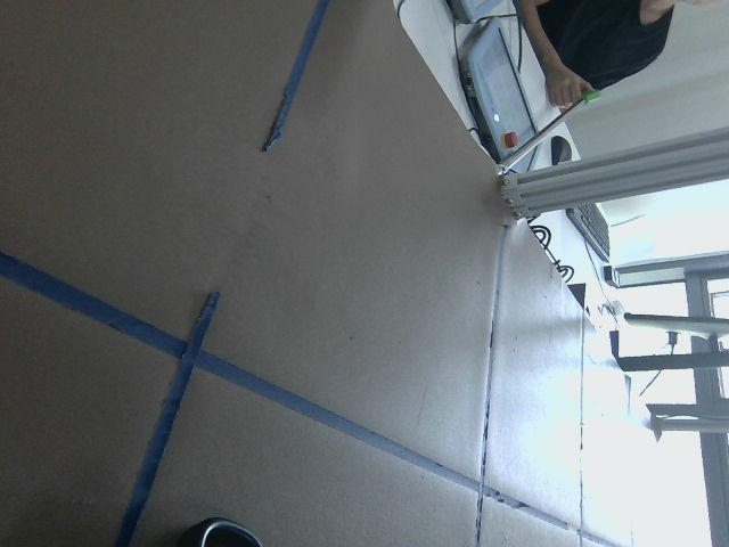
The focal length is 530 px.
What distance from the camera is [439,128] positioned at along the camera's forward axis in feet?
1.95

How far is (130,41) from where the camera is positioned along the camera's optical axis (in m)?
0.29

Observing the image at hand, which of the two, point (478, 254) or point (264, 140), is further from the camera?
point (478, 254)

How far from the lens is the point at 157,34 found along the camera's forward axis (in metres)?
0.30

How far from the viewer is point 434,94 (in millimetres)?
594

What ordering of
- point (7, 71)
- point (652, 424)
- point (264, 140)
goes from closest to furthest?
point (7, 71)
point (264, 140)
point (652, 424)

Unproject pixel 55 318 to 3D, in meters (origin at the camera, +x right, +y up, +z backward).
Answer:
(-0.141, -0.019, -0.241)

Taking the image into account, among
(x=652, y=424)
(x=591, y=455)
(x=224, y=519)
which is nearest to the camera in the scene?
(x=224, y=519)

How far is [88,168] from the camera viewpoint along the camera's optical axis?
262mm

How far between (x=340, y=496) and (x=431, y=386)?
160 mm

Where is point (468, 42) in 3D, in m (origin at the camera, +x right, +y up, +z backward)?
(0.175, 0.395, -0.894)

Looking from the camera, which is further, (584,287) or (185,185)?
(584,287)

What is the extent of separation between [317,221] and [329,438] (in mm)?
160

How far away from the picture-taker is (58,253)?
24.6 centimetres

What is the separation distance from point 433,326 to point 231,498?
278 mm

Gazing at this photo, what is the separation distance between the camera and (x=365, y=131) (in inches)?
18.43

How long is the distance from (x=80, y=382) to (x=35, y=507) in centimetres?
5.4

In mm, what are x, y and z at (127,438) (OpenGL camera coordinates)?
(-117, -80, -261)

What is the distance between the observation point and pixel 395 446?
0.45 m

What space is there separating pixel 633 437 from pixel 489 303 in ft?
2.88

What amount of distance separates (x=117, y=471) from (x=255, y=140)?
21.7 centimetres

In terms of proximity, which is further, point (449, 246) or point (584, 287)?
point (584, 287)

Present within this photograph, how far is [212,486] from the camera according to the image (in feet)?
0.98
